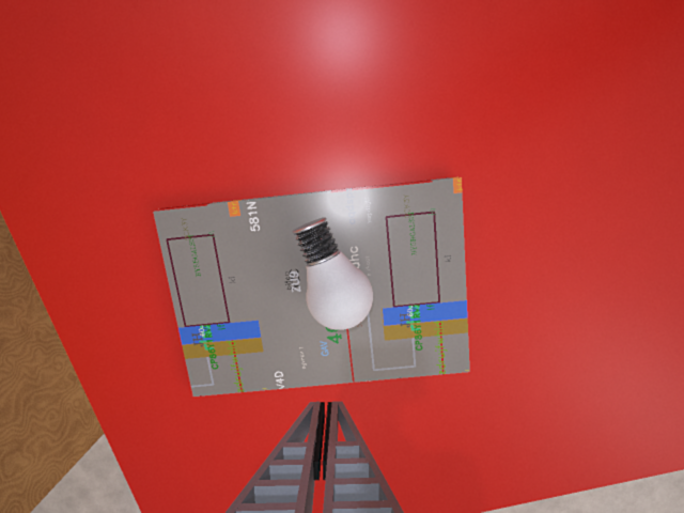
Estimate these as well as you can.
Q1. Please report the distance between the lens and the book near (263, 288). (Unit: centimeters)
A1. 31.5cm.

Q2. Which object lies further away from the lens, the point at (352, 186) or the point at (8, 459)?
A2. The point at (8, 459).

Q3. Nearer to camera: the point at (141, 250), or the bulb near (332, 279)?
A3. The bulb near (332, 279).

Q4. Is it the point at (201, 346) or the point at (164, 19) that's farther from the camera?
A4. The point at (201, 346).

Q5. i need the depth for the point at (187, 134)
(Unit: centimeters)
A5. 30.1cm.

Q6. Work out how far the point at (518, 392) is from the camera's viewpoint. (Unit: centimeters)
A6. 33.8cm.

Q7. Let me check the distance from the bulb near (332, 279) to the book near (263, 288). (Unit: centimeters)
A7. 7.2cm.

